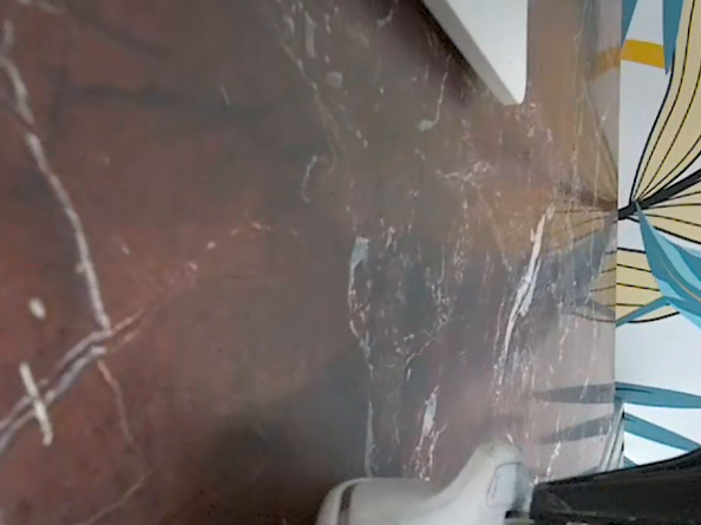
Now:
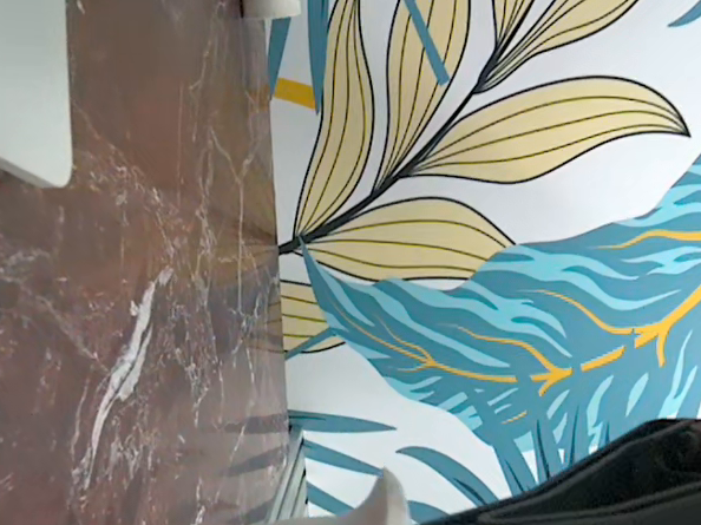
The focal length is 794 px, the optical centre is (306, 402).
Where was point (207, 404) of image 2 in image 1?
[564, 347]
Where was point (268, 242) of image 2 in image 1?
[608, 206]
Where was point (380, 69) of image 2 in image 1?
out of view
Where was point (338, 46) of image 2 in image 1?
out of view
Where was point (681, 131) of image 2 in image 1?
out of view
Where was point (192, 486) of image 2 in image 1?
[555, 418]
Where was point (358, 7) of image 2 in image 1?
out of view
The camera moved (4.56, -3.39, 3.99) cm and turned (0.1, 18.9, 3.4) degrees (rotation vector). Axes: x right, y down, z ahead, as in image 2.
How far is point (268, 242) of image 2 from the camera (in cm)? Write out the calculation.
Same point in image 1: (608, 206)
Lens distortion: small, but non-square pixels can throw off triangulation
Depth ≈ 60.8 cm
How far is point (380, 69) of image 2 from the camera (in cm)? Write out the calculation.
Same point in image 1: out of view, so can't triangulate
Depth ≈ 66.6 cm
